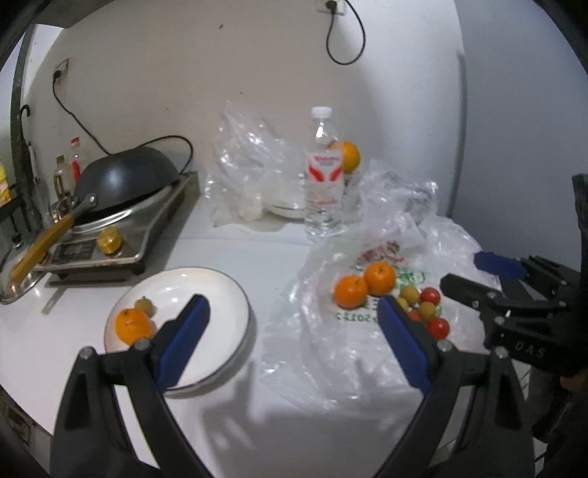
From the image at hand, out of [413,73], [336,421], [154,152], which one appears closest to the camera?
[336,421]

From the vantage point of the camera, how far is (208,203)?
0.418 meters

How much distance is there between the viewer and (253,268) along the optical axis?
333mm

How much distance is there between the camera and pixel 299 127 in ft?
2.001

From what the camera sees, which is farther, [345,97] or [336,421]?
[345,97]

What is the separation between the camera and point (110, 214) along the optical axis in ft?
1.020

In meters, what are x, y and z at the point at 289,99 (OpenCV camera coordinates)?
(-0.006, -0.399, 0.565)

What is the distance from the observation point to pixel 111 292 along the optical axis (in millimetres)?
269

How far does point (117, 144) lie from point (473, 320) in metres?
0.954

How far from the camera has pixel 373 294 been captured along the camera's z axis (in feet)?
0.881

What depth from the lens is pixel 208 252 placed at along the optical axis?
0.372 m

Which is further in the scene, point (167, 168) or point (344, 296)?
point (167, 168)

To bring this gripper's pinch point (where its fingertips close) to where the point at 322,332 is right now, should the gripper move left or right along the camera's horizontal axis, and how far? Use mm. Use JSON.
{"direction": "right", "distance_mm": 31}

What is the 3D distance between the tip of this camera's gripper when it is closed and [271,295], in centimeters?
15.8

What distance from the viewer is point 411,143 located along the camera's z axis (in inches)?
26.40

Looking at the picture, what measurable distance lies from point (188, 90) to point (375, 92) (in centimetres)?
57.1

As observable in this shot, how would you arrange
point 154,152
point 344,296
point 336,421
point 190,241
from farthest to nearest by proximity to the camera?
point 154,152 > point 190,241 > point 344,296 > point 336,421

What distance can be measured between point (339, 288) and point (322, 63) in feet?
2.075

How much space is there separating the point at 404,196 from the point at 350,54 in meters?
0.539

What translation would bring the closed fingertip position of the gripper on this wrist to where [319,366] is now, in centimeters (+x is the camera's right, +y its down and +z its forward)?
(2.6, 8.7, 5.7)

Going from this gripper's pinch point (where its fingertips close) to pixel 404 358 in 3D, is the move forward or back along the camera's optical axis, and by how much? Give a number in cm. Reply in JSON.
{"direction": "back", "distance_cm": 5.4}

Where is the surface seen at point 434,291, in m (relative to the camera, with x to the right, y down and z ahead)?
(0.176, 0.066, 0.233)

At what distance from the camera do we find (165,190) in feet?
1.358

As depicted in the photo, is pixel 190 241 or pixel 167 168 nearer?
pixel 190 241

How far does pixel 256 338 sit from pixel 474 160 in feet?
2.274

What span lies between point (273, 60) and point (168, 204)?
0.494 m

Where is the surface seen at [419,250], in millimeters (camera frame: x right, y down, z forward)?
(202, 20, 316)
